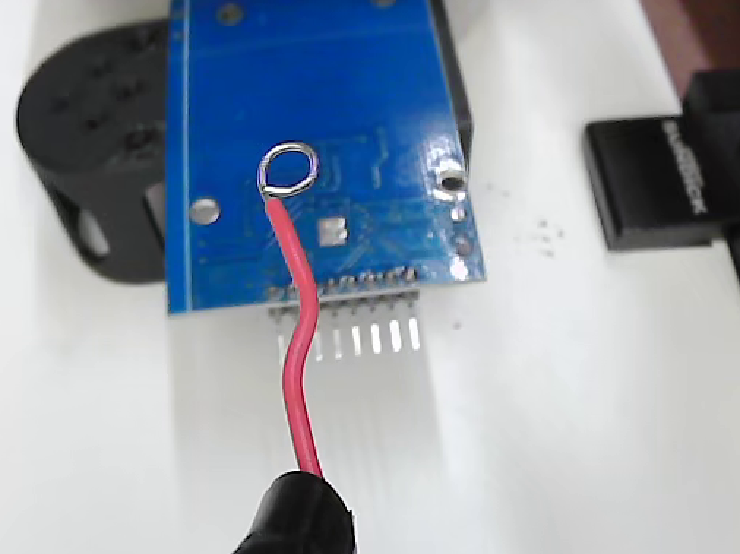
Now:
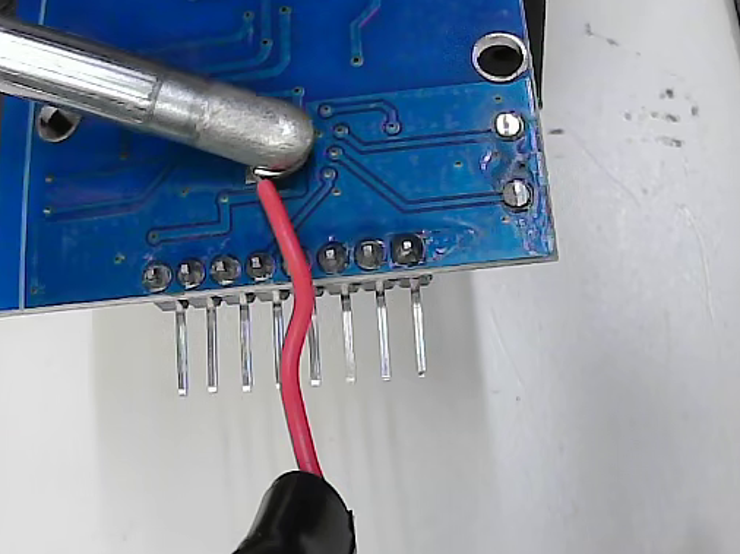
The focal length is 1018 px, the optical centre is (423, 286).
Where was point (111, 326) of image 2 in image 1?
[185, 375]
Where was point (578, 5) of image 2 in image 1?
[484, 171]
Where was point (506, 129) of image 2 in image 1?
[457, 217]
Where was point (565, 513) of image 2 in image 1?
[490, 477]
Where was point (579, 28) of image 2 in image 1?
[484, 185]
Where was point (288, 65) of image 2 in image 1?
[340, 186]
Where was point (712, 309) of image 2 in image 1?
[576, 351]
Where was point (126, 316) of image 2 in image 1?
[195, 368]
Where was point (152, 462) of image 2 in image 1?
[217, 460]
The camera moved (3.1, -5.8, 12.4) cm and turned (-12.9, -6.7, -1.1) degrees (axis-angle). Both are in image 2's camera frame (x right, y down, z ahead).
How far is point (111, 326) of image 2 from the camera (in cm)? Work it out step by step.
In image 1: (185, 375)
Lens distortion: too large to triangulate
Estimated depth ≈ 22.7 cm
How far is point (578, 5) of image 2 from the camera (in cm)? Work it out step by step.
In image 1: (484, 171)
Lens distortion: too large to triangulate
Estimated depth ≈ 23.4 cm
